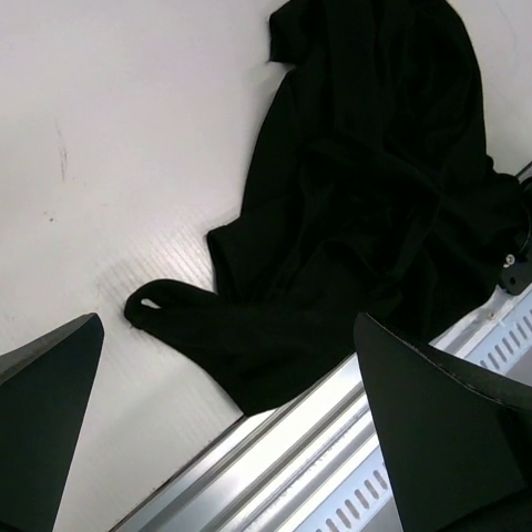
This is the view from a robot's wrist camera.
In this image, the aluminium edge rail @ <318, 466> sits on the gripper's right.
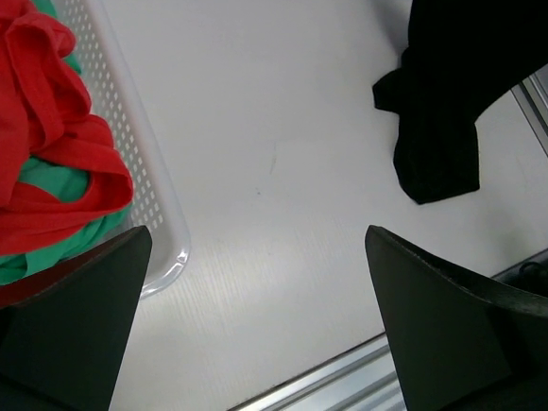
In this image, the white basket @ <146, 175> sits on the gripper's left.
